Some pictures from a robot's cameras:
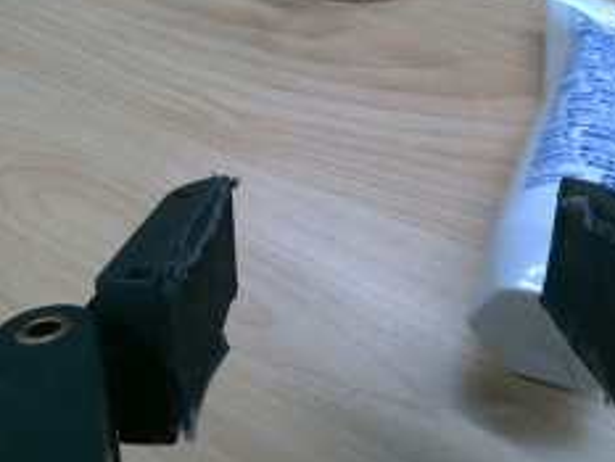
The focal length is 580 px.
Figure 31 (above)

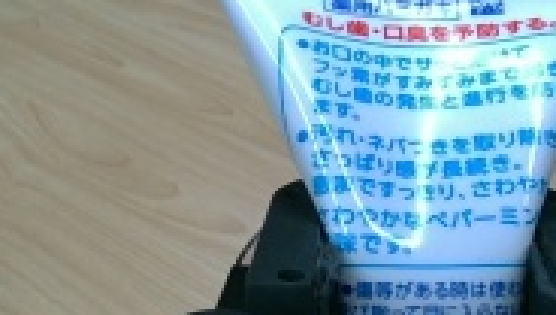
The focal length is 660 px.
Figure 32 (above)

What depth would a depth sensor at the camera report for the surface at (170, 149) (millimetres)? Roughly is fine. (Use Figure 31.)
212
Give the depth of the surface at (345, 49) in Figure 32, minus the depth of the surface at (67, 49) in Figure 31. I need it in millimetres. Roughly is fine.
-175
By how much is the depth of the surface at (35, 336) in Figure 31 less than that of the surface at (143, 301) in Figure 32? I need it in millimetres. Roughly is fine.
251
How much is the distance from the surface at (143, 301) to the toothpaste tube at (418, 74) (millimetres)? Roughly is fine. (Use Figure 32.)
262
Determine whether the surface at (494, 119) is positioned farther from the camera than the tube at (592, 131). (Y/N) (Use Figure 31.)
Y
